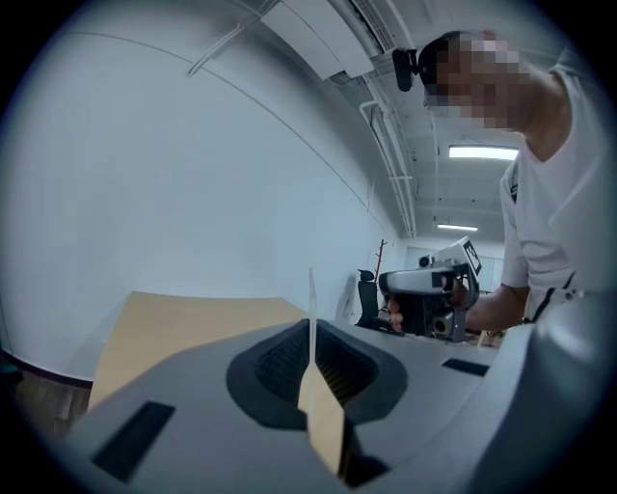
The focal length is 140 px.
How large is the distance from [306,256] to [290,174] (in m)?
0.70

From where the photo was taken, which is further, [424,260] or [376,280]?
[376,280]

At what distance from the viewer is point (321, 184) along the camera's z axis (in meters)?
1.32

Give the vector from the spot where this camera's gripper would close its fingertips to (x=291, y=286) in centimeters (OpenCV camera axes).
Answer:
(-15.8, 26.9, 109.7)

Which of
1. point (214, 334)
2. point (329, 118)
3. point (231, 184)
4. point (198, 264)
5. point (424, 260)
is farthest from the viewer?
point (329, 118)

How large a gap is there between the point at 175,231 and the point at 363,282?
1928mm

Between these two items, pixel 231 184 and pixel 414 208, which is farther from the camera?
pixel 414 208

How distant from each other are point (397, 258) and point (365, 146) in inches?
152.00

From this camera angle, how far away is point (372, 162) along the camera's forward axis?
2.20 meters

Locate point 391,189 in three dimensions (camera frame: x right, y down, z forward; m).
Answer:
(2.060, -1.465, 3.214)

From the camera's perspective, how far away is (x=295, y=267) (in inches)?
47.93

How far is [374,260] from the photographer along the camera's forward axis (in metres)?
2.69

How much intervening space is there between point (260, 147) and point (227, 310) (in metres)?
1.02

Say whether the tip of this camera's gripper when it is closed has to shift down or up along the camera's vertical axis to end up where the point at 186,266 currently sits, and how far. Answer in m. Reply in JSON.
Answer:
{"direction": "down", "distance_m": 0.046}

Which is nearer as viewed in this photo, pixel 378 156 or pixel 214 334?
pixel 214 334

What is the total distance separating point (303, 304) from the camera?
1342 mm

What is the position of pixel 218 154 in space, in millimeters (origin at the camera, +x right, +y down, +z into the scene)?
(-516, -531, 665)

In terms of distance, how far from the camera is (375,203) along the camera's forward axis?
241.6 cm

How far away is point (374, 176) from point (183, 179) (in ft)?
8.67

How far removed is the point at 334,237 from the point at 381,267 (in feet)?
6.83

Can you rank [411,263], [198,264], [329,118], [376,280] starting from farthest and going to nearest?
[411,263]
[376,280]
[329,118]
[198,264]

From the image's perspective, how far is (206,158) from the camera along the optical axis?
2.054 feet

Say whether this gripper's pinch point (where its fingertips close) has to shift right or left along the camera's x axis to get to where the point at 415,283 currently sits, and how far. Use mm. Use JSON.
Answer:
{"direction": "right", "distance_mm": 117}

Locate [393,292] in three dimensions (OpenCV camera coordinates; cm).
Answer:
(10.0, 5.3, 15.5)

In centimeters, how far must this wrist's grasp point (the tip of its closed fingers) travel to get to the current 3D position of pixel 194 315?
69.2

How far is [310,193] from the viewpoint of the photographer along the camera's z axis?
123.7 centimetres

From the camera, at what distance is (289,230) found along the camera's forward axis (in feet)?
3.68
